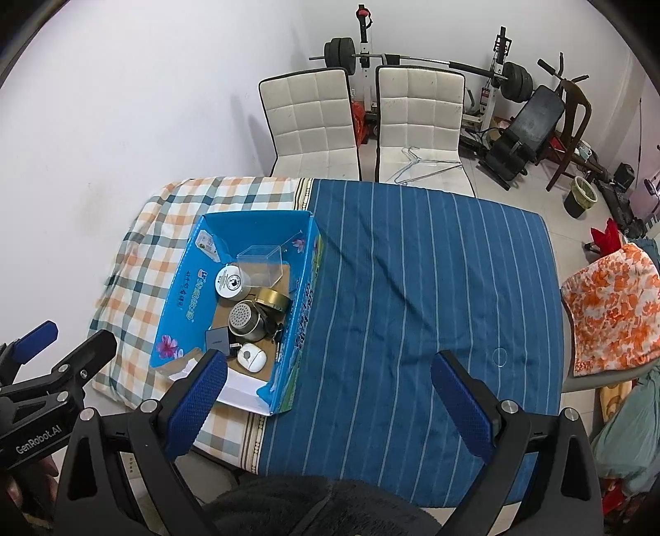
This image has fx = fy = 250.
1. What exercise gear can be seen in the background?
A barbell with black plates on a rack and a black padded bench are visible.
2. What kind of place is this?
A room in a home
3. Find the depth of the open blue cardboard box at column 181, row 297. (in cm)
44.3
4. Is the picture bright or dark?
Bright and evenly lit
